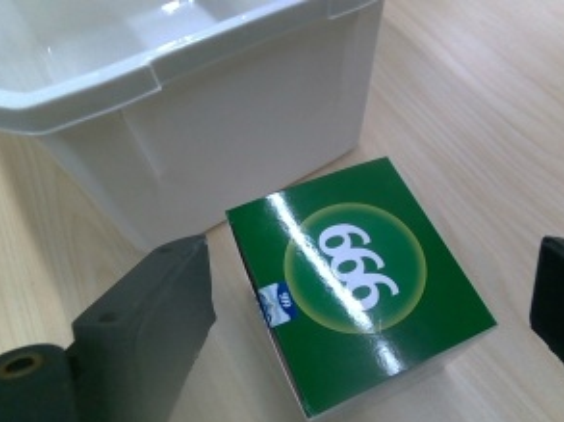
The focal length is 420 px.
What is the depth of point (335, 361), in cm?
14.0
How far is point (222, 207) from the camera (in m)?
0.231
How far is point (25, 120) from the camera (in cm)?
12.7
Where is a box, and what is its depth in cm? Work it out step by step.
Position in the image: (372, 305)
Edge pixels: (314, 182), (403, 377)
Span in pixels = √((403 − 314)² + (377 − 182)²) = 214 px
True span ≈ 8.3 cm
Depth = focal length × true span ÷ span in pixels = 420 × 8.3 ÷ 214 = 16.3 cm
